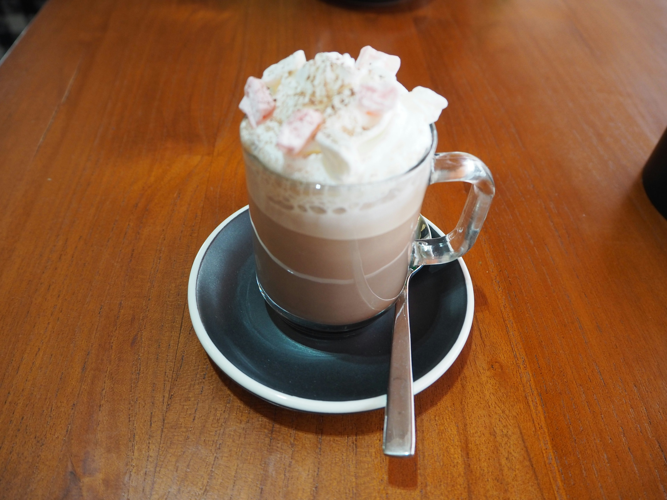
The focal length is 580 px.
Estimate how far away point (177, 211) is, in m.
0.377
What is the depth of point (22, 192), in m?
0.381
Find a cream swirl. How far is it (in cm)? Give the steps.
Position in the image: (346, 120)
Endpoints: (242, 123), (438, 116)
Size in the image = √((438 − 242)² + (123 − 116)²) = 196 px
Actual size ≈ 8.1 cm
Depth = focal length × actual size ÷ size in the image = 580 × 8.1 ÷ 196 = 24.0 cm
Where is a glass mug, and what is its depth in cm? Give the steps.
Position in the image: (353, 238)
Endpoints: (257, 268), (493, 192)
Size in the image = √((493 − 257)² + (268 − 192)²) = 248 px
Actual size ≈ 11.4 cm
Depth = focal length × actual size ÷ size in the image = 580 × 11.4 ÷ 248 = 26.7 cm
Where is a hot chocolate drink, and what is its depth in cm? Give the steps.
Position in the image: (336, 181)
Endpoints: (328, 323), (342, 55)
Size in the image = √((342 − 328)² + (323 − 55)²) = 268 px
Actual size ≈ 11.4 cm
Depth = focal length × actual size ÷ size in the image = 580 × 11.4 ÷ 268 = 24.7 cm
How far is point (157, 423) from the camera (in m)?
0.272
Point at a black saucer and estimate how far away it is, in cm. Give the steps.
Position in the image: (310, 355)
Endpoints: (190, 313), (458, 351)
Size in the image = √((458 − 190)² + (351 − 313)²) = 271 px
Actual size ≈ 13.7 cm
Depth = focal length × actual size ÷ size in the image = 580 × 13.7 ÷ 271 = 29.3 cm
